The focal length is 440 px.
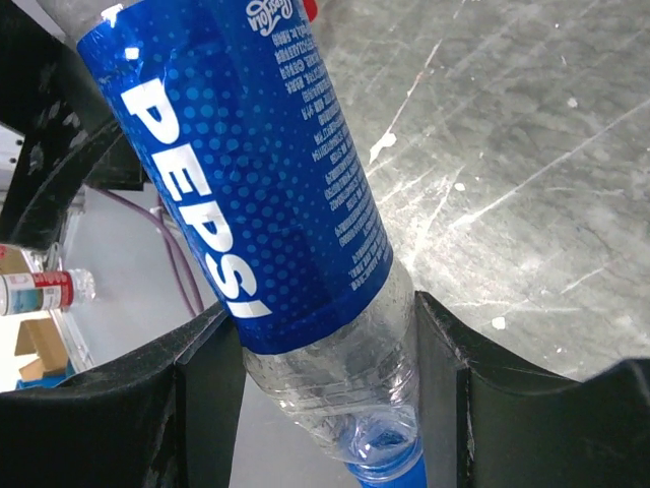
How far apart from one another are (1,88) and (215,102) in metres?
0.156

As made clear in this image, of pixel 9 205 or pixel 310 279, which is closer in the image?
pixel 310 279

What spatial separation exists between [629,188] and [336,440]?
9.62 inches

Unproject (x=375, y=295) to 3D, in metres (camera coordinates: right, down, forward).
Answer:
(0.013, 0.013, 0.110)

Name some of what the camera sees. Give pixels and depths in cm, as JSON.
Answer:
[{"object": "pepsi bottle", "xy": [250, 203], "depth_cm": 9.0}]

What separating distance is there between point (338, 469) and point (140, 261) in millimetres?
430

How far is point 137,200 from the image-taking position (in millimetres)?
675

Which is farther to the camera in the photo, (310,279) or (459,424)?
(310,279)

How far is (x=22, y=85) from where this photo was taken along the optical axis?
7.56 inches

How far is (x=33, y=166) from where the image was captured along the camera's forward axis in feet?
0.633

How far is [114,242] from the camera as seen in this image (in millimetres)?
737

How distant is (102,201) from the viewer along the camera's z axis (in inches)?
30.11

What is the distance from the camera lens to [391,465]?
0.147 m

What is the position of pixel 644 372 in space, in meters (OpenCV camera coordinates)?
(0.025, 0.010, 0.033)

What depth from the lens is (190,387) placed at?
0.287ft

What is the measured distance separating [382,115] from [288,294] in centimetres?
31.4

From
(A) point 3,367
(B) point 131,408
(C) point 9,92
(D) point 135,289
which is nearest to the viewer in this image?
(B) point 131,408

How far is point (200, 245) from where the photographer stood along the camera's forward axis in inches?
3.80
